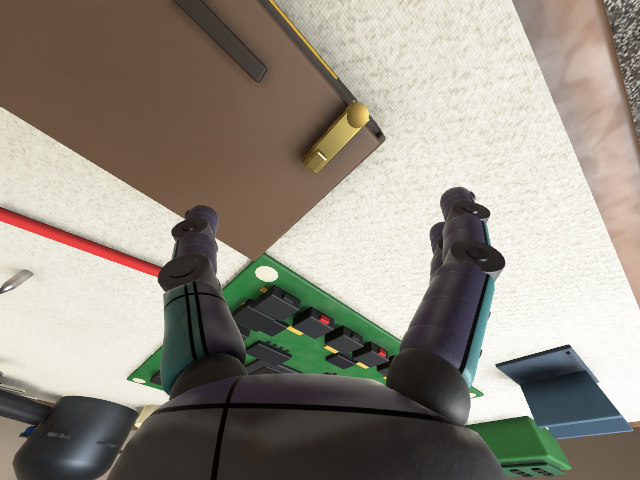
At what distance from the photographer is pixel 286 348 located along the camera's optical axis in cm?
50.8

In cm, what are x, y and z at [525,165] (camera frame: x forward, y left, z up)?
(24.4, -21.7, 7.8)

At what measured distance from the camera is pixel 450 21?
17.9 centimetres

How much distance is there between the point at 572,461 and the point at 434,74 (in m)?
2.023

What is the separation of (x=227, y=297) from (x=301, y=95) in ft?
1.123

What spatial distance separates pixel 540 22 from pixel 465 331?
0.273m

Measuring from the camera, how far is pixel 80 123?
0.190 meters

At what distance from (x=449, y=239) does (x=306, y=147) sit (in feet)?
0.523

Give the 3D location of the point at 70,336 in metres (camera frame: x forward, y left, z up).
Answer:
(0.545, 0.587, -0.227)

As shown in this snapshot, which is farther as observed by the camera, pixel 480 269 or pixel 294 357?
pixel 294 357

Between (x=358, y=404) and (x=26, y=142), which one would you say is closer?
(x=358, y=404)

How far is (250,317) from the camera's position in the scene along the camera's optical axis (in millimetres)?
405

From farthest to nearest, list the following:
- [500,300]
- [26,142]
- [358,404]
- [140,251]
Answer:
[500,300] → [140,251] → [26,142] → [358,404]

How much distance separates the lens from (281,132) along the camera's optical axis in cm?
18.9

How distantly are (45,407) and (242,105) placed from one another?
1.319m

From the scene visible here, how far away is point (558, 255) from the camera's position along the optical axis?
1.042 ft

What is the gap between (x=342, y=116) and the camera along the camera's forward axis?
0.169m

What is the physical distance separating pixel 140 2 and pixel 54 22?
63 millimetres

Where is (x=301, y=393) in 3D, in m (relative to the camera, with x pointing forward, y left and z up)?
(0.032, 0.003, -0.021)

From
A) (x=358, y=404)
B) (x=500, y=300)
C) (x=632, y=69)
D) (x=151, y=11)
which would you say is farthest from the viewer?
(x=632, y=69)

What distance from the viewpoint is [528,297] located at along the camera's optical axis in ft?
1.230

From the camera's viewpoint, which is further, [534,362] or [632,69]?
[632,69]

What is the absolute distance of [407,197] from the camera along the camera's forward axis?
0.274 metres
